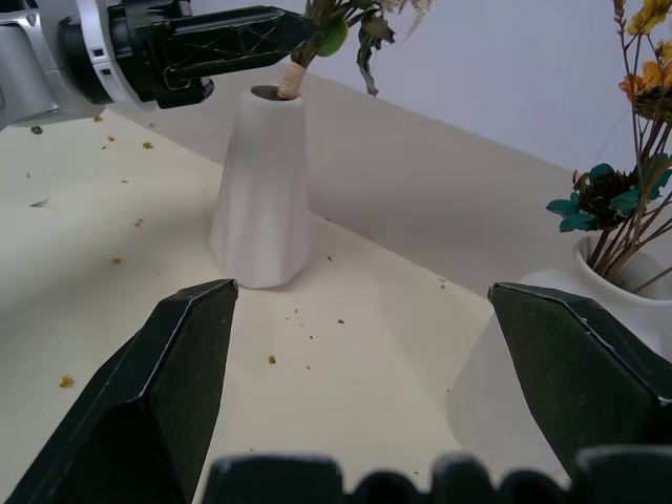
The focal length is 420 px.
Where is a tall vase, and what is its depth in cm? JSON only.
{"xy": [259, 225], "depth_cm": 30.1}
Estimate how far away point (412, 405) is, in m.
0.283
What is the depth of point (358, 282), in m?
0.371
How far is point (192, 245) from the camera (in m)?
0.364
